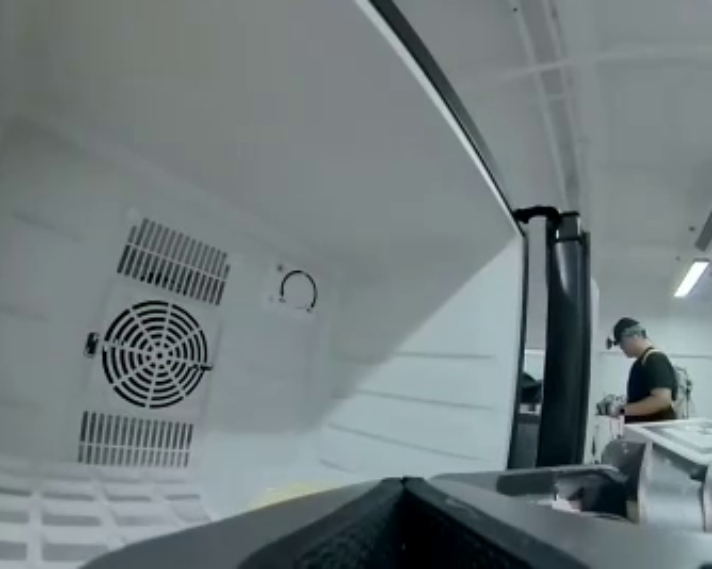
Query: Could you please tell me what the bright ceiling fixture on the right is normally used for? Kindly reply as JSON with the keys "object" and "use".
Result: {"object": "ceiling light", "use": "lighting up the room"}
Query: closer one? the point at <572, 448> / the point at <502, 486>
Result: the point at <502, 486>
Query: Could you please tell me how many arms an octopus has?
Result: Eight arms.
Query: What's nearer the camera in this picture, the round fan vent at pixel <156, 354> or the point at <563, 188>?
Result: the round fan vent at pixel <156, 354>
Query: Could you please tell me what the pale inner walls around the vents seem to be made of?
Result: White plastic, it seems.
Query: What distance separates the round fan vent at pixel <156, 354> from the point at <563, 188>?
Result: 3801 millimetres
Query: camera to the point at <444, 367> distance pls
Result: 252 millimetres
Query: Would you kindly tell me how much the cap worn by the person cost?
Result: Sorry, I can't tell from a photo.
